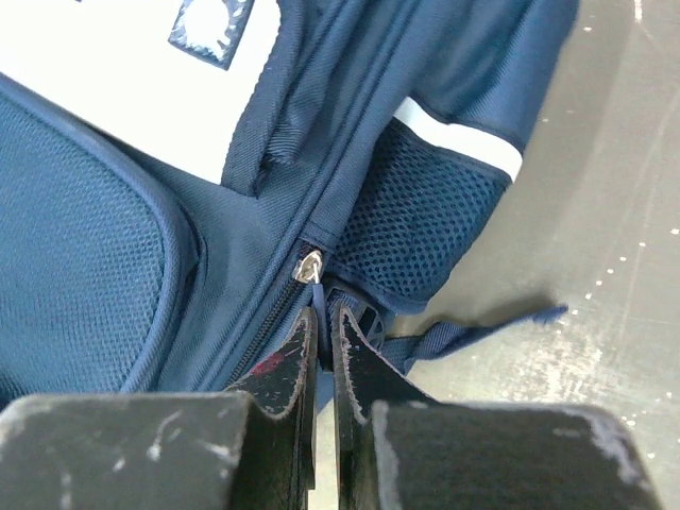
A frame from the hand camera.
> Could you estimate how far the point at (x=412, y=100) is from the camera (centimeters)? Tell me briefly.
Measured from the camera, the point at (x=412, y=100) is 16.3 cm away.
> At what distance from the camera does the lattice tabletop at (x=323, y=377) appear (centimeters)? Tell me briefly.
I can't tell, because I don't see any lattice tabletop.
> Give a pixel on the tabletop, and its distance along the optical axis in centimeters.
(x=595, y=214), 22.1 cm
